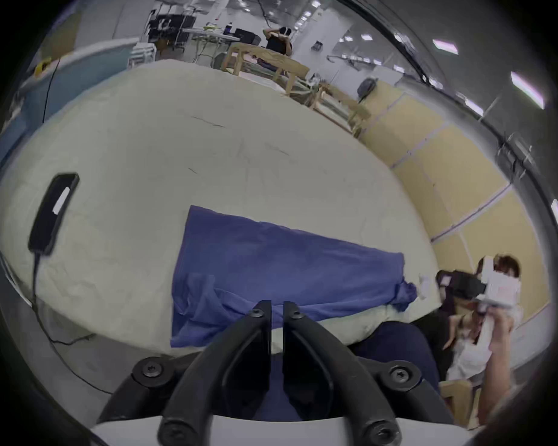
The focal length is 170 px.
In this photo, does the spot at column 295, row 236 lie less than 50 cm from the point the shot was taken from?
Yes

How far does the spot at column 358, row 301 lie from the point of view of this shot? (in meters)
I'd say 0.291 m.

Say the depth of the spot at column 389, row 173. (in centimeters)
Its depth is about 115.1 cm.

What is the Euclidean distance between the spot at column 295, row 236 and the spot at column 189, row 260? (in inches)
Close to 7.1 in.

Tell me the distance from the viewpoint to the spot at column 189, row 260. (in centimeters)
Somewhere near 20.2 cm.

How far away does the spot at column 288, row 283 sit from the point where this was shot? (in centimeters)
Looks like 25.2 cm.

